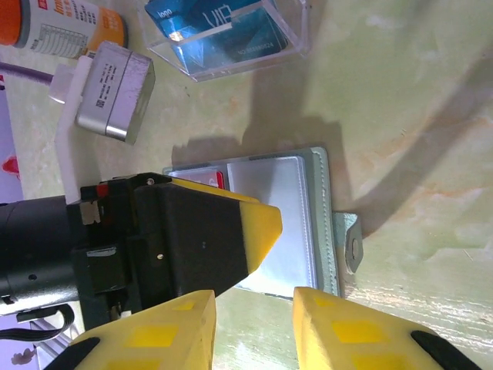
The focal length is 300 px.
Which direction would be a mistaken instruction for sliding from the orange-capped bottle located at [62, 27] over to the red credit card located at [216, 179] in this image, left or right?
left
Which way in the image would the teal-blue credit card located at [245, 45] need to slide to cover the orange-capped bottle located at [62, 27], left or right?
left
